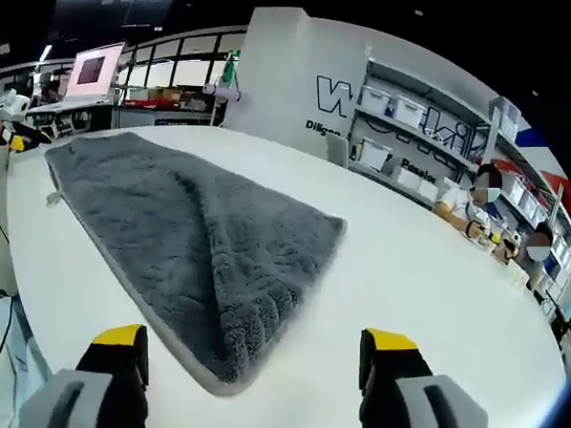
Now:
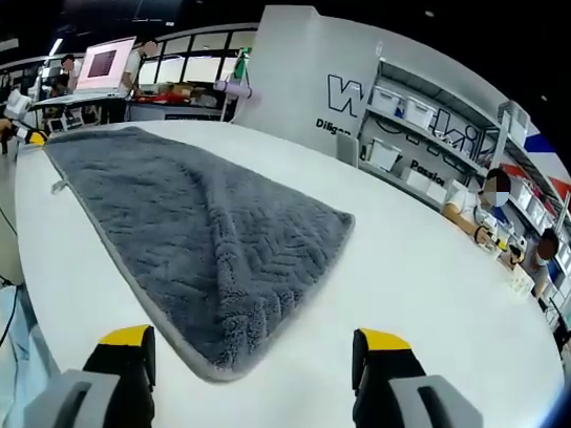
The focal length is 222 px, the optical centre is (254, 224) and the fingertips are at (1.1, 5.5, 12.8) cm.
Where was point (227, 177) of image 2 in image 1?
[220, 185]
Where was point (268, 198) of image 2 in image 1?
[260, 205]
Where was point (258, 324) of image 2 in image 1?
[256, 335]
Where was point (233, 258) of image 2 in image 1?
[227, 269]
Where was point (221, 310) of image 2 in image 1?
[220, 325]
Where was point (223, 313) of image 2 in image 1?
[222, 328]
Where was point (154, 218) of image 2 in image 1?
[153, 231]
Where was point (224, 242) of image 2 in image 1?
[217, 253]
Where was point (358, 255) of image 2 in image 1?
[350, 258]
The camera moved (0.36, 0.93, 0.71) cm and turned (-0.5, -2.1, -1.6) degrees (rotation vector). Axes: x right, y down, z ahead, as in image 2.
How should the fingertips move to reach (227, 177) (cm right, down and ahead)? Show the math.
In image 1: (220, 185)
Lens distortion: small
Corrected for the turn = (220, 185) rotated by (0.5, 2.1, 1.6) degrees = (229, 182)
Shift in y = 182 − 177 = 5 px, too small to triangulate
Depth by eye ≈ 35.0 cm
Right of the camera ≈ -4.4 cm
Down from the camera ≈ -7.6 cm
From the fingertips = (right, down, depth) − fingertips = (-4.4, -7.6, 35.0) − (1.1, 5.5, 12.8) = (-5.5, -13.1, 22.2) cm
Between the fingers? no
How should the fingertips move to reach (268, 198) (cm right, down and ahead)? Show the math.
In image 1: (260, 205)
Lens distortion: small
Corrected for the turn = (260, 205) rotated by (0.5, 2.1, 1.6) degrees = (269, 203)
Shift in y = 203 − 198 = 5 px, too small to triangulate
Depth by eye ≈ 32.3 cm
Right of the camera = (x − centre x) × depth ÷ focal length = (268 − 254) × 32.3 ÷ 222 = 2.0 cm
Down from the camera = (y − centre y) × depth ÷ focal length = (198 − 224) × 32.3 ÷ 222 = -3.8 cm
From the fingertips = (right, down, depth) − fingertips = (2.0, -3.8, 32.3) − (1.1, 5.5, 12.8) = (0.9, -9.3, 19.5) cm
Between the fingers? no
